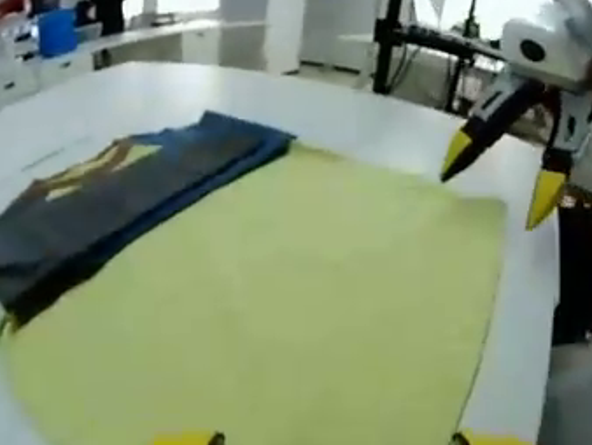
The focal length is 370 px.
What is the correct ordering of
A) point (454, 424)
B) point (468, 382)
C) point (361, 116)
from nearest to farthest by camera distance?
point (454, 424), point (468, 382), point (361, 116)

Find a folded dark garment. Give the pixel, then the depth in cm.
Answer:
[105, 193], 31.6 cm

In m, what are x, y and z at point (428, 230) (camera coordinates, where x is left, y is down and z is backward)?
(-0.108, 0.005, -0.292)

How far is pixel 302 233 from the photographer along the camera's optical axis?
0.278m

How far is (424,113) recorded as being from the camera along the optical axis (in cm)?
60.5

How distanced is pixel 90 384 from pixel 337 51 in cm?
527.5

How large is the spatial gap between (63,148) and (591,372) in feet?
1.967

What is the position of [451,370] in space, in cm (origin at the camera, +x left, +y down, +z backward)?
(-8.4, 7.9, -17.8)

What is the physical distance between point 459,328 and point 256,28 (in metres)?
4.432

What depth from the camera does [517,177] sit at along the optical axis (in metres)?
0.413

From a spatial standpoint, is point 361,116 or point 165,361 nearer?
point 165,361

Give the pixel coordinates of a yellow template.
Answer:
(286, 305)

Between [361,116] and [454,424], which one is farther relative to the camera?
[361,116]

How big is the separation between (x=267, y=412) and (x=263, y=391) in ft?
0.039

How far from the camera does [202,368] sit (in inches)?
6.91

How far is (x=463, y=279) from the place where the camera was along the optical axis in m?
0.243

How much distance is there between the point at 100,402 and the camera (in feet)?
0.498

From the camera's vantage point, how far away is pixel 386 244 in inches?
10.77

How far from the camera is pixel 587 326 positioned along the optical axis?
86.9 centimetres
